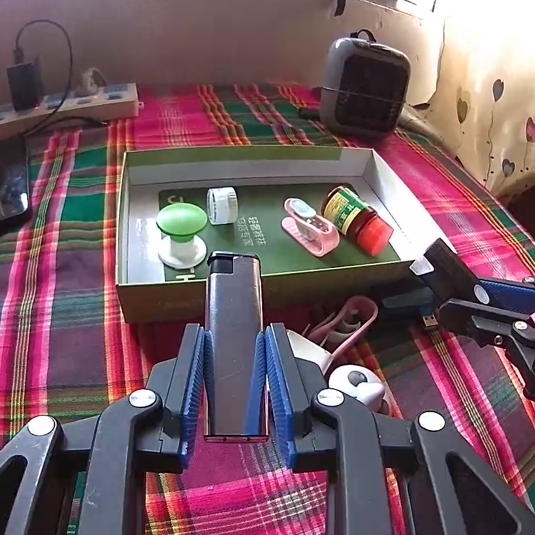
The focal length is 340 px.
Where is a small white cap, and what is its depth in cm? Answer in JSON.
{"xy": [222, 205], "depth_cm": 24.1}
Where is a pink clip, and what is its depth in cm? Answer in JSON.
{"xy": [309, 226], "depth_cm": 23.7}
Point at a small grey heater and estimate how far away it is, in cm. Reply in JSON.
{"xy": [366, 88], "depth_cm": 36.8}
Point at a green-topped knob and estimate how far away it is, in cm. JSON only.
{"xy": [181, 221], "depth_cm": 21.1}
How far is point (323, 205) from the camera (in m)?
0.265
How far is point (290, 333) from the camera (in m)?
0.177
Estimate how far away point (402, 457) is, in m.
0.060
